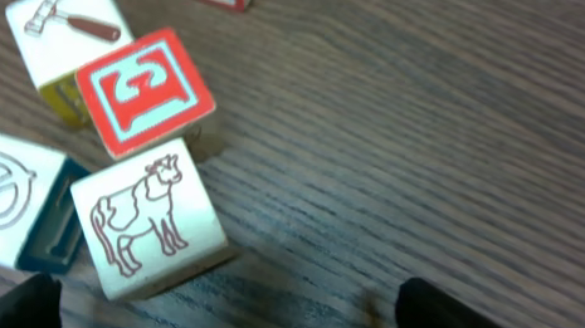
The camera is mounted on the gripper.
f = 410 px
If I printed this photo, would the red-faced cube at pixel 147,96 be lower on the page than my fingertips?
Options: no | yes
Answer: no
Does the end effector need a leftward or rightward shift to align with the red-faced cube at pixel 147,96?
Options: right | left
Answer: left
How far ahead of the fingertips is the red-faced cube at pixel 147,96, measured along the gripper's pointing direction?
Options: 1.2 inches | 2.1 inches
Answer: 1.2 inches
